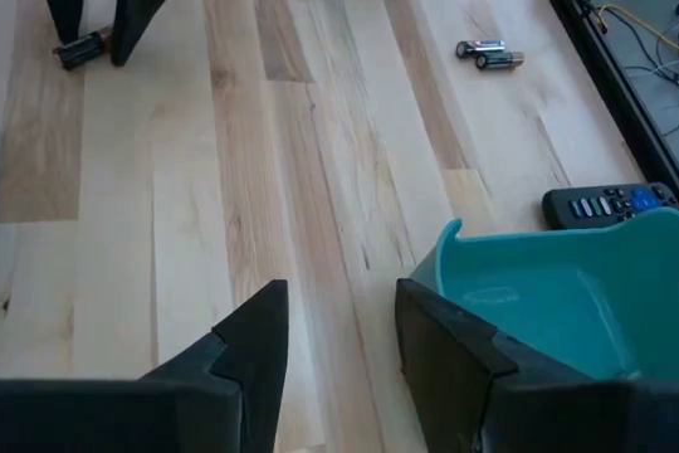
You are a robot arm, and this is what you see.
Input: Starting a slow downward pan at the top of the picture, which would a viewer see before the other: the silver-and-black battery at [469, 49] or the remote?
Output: the silver-and-black battery
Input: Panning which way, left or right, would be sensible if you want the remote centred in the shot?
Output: right
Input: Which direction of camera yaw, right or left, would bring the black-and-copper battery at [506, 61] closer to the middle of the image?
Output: right
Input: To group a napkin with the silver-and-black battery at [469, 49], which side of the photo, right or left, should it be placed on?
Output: right
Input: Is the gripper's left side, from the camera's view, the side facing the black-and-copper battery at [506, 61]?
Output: no
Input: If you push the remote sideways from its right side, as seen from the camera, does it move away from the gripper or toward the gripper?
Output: toward the gripper
